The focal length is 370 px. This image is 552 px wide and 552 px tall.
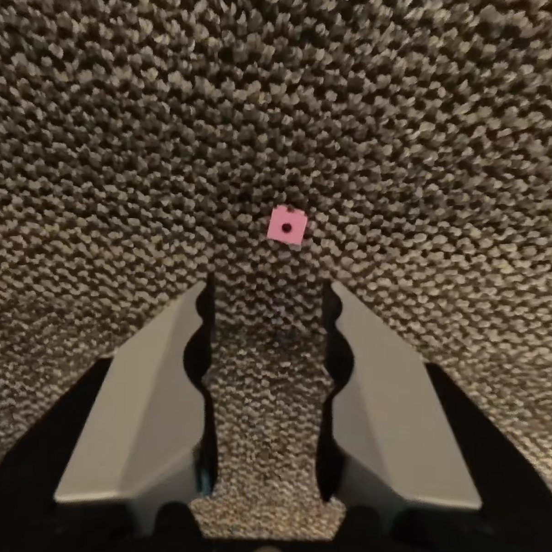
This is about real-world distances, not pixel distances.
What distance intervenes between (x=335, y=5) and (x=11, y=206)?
0.541ft

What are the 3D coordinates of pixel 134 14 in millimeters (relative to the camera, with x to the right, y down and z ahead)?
(-53, -95, 149)

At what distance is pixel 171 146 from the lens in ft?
0.544

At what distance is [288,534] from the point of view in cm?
27.6

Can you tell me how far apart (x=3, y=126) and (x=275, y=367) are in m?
0.172

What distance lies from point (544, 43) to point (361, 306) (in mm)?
122

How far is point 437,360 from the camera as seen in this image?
8.02 inches

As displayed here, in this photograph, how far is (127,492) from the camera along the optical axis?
0.192ft

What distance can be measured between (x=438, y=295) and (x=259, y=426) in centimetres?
13.5

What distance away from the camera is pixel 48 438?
0.224 ft

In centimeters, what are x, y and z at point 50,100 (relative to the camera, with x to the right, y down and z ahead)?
(-9.4, -7.1, 16.1)

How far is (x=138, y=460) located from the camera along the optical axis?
64 millimetres

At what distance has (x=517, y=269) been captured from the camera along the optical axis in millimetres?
180

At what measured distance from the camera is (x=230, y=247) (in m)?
0.184

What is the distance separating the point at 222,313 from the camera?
198mm

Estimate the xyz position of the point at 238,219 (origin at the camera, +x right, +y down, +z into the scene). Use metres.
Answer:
(-0.018, -0.025, 0.177)
